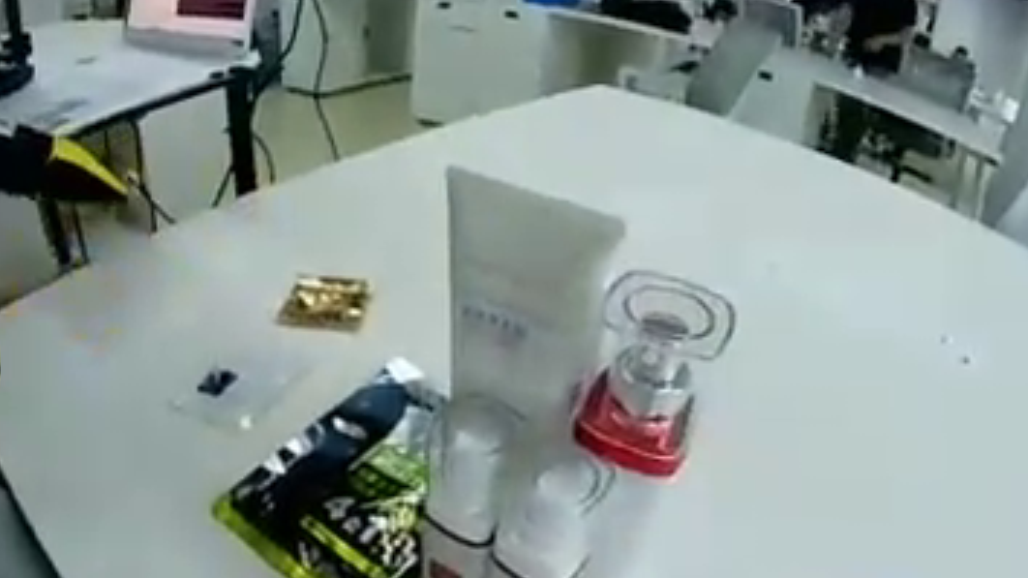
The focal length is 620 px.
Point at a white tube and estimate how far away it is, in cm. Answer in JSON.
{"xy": [529, 254], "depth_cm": 18.2}
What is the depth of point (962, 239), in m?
0.723
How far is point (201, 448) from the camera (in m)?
0.332
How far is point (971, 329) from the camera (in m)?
0.500
